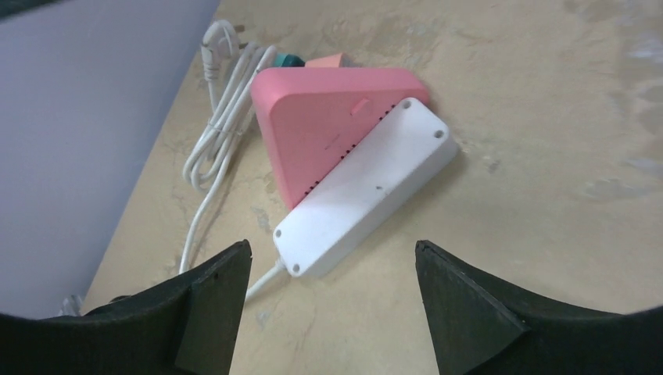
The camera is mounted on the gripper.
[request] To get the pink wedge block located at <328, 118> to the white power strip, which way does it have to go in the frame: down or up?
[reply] down
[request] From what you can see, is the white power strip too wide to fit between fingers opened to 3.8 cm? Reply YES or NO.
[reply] YES
